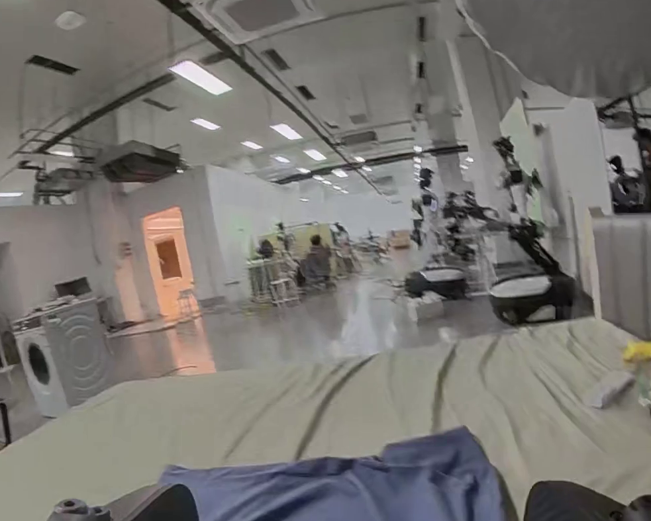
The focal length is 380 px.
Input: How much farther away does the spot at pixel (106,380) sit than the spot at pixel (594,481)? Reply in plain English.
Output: The difference in camera distance, the spot at pixel (106,380) minus the spot at pixel (594,481), is 2.31 meters.
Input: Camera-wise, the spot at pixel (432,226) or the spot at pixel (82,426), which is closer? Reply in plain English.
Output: Looking at the spot at pixel (432,226) and the spot at pixel (82,426), the camera sits closer to the spot at pixel (82,426).
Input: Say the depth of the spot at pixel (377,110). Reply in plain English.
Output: The depth of the spot at pixel (377,110) is 8.43 meters.
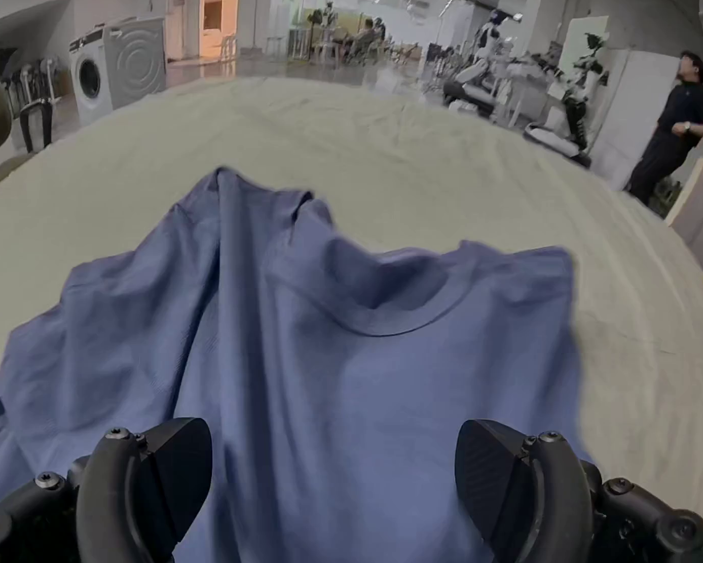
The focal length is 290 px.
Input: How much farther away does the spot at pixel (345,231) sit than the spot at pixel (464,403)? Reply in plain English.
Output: The difference in camera distance, the spot at pixel (345,231) minus the spot at pixel (464,403), is 0.10 meters.
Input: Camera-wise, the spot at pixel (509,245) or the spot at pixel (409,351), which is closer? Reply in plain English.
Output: Looking at the spot at pixel (509,245) and the spot at pixel (409,351), the camera sits closer to the spot at pixel (409,351).
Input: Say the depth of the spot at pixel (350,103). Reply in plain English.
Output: The depth of the spot at pixel (350,103) is 0.54 meters.
